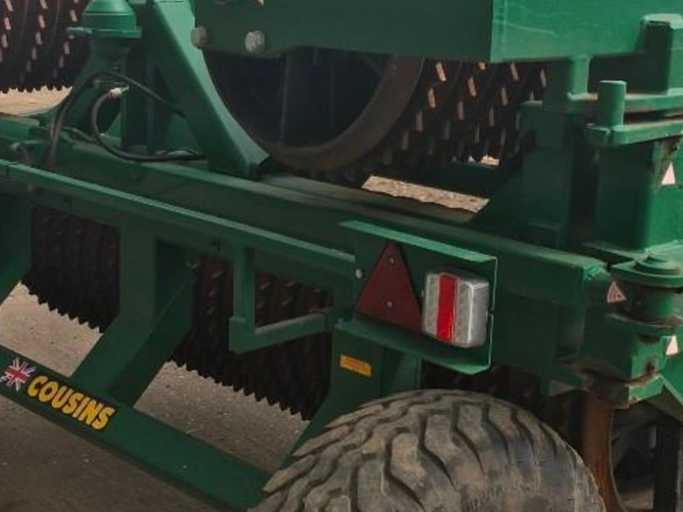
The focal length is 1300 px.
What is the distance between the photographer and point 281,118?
9.54ft

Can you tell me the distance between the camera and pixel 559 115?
2.36 m

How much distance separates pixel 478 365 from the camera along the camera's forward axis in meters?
2.26

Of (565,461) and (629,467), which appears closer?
(565,461)

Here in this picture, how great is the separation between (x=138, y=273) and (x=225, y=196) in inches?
18.1

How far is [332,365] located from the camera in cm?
275

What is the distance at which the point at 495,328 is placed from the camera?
2.52 meters

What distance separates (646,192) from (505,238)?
287 millimetres

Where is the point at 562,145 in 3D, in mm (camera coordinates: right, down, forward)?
(407, -204, 2395)

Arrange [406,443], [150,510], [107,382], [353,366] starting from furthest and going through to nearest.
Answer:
[150,510] → [107,382] → [353,366] → [406,443]

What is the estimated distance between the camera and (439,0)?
2.13 m

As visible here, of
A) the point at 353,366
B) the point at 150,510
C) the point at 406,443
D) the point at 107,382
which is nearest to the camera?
the point at 406,443

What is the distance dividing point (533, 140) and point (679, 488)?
1.00 m

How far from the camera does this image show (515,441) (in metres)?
2.31

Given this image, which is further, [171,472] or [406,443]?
[171,472]

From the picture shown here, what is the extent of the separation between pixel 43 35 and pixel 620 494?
82.6 inches

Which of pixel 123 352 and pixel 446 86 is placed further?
pixel 123 352

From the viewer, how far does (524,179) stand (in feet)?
8.11

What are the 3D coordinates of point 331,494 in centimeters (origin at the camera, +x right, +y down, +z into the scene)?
(-2, 39, 214)

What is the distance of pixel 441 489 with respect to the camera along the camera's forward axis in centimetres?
217

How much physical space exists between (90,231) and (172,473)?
121cm

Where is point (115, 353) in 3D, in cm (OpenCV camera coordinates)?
(-57, 25, 327)

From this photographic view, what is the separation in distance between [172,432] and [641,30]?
143 centimetres
